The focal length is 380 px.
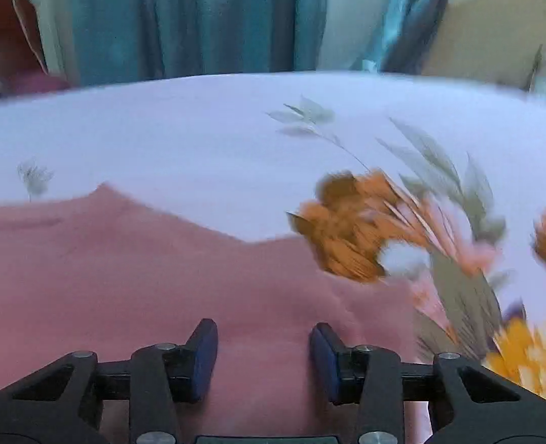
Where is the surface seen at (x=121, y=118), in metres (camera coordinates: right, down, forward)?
(-0.136, -0.095, 0.315)

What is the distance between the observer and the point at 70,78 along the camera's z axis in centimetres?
120.2

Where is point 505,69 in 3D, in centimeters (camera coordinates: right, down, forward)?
(80.4, -53.8, 106.1)

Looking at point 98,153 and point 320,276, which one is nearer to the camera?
point 320,276

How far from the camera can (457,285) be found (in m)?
0.188

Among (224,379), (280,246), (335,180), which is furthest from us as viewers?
(335,180)

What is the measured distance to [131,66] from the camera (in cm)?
111.6

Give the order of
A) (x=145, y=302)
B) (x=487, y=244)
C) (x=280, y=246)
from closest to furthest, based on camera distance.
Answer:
(x=145, y=302)
(x=280, y=246)
(x=487, y=244)

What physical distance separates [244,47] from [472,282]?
110.0 cm

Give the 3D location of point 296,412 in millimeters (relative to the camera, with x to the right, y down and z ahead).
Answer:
(8, 66, 120)

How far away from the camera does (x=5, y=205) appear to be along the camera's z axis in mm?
229

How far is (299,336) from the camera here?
14.2 centimetres

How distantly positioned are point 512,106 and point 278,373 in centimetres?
39.9

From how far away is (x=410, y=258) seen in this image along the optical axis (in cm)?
20.2

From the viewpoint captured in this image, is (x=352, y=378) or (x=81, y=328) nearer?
(x=352, y=378)

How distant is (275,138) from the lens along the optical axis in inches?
11.10

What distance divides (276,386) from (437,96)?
33.7cm

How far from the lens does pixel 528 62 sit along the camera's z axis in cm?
102.2

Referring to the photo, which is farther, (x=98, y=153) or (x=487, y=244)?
(x=98, y=153)

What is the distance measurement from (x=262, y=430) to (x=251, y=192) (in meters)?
0.153

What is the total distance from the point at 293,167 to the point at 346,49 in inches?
40.67

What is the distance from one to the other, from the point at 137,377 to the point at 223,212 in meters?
0.153

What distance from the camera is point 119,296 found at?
6.06 inches
